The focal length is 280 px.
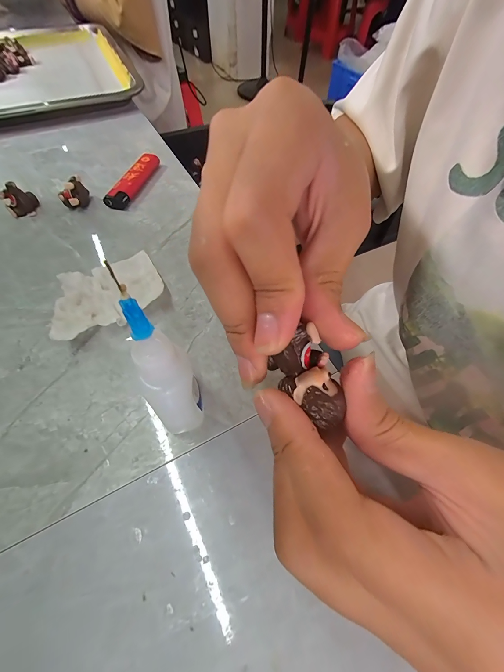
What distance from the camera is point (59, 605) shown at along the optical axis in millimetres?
109

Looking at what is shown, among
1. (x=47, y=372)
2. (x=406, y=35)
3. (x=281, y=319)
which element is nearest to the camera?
(x=281, y=319)

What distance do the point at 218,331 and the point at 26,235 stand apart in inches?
7.29

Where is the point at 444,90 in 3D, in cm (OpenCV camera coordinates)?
(11.9, -15.2, 17.0)

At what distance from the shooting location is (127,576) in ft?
0.38

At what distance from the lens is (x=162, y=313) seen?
18.5cm

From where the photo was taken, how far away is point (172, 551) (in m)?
0.12

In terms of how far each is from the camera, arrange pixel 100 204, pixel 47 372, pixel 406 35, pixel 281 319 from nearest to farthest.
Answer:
pixel 281 319 < pixel 47 372 < pixel 406 35 < pixel 100 204

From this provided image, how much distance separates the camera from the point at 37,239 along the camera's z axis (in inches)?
8.67

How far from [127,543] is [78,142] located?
1.248ft

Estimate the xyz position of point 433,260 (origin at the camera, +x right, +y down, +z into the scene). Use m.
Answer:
(0.115, -0.048, 0.175)

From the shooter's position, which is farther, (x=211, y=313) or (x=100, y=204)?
(x=100, y=204)

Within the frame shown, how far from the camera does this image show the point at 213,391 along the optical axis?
15.7 cm

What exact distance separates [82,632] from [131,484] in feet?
0.17

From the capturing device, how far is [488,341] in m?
0.18

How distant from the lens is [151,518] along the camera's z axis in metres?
0.12

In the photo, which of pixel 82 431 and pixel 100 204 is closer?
pixel 82 431

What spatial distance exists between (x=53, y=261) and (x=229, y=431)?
0.604 ft

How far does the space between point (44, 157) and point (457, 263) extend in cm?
38.9

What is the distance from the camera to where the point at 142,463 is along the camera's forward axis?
0.14m

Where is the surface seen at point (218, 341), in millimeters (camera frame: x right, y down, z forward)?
(-21, 3, 175)

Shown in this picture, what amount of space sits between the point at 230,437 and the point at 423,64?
25.6cm

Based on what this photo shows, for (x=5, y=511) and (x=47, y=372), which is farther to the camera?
(x=47, y=372)
